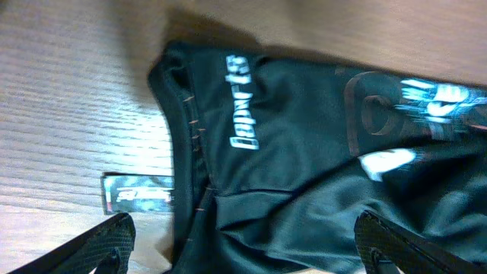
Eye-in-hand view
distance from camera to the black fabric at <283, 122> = 6.0 inches
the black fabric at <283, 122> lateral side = right
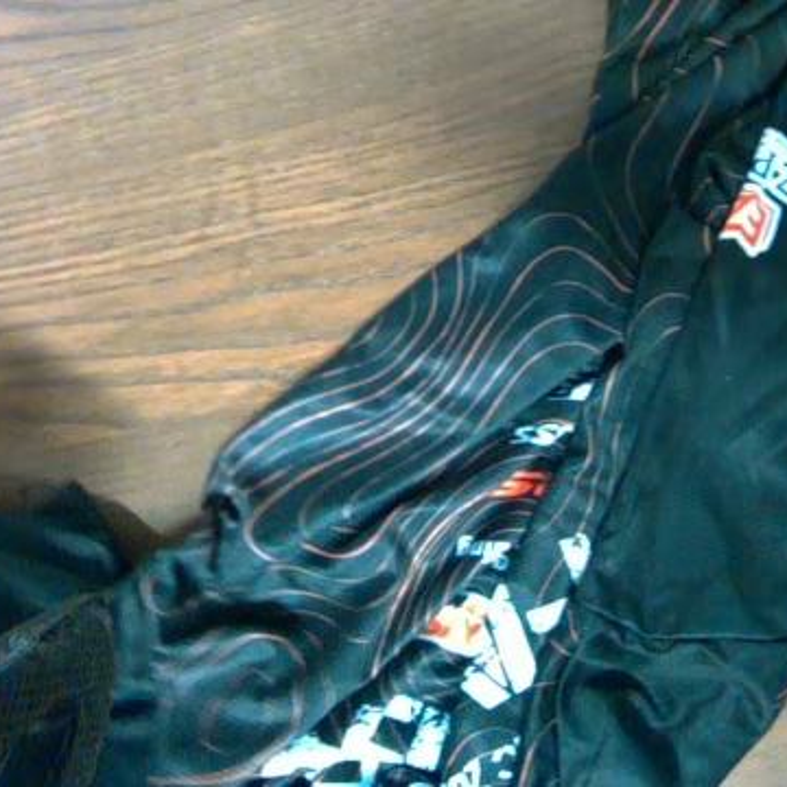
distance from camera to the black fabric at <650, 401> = 11.5 inches
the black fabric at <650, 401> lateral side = right
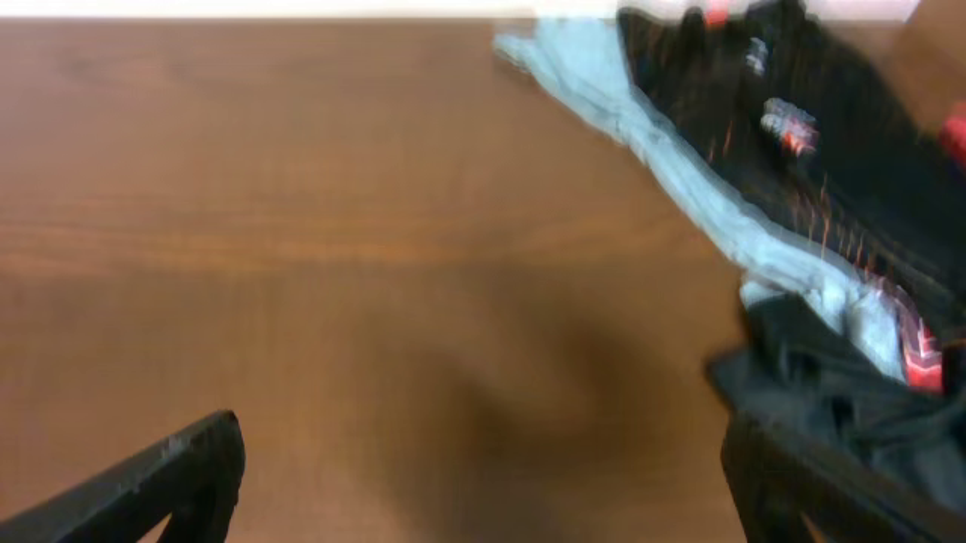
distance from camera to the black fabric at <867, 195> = 13.4 inches
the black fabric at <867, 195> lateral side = right
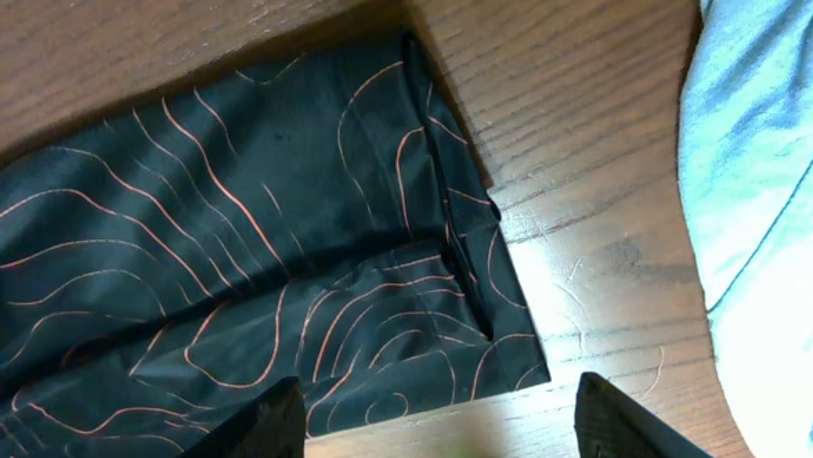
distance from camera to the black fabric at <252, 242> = 6.9 inches
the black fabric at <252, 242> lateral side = left
